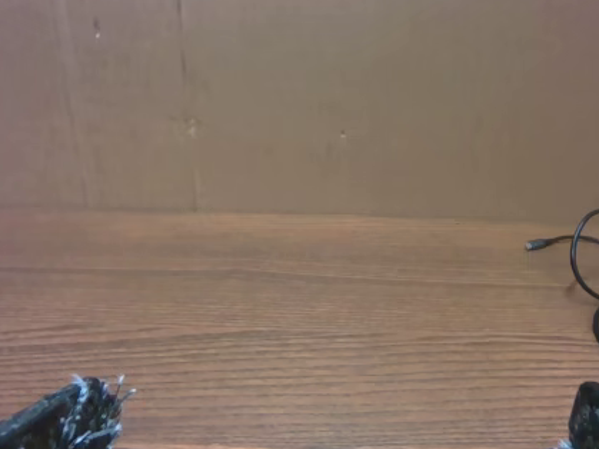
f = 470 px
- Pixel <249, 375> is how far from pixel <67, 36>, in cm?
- Just about 46.6cm.
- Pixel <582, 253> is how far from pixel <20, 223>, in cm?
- Just about 70.2cm.
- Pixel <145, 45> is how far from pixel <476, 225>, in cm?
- Just about 47.6cm.
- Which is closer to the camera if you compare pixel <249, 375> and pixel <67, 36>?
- It looks like pixel <249, 375> is nearer.
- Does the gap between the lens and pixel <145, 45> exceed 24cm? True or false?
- true
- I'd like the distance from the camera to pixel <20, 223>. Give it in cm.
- About 62.1cm from the camera.
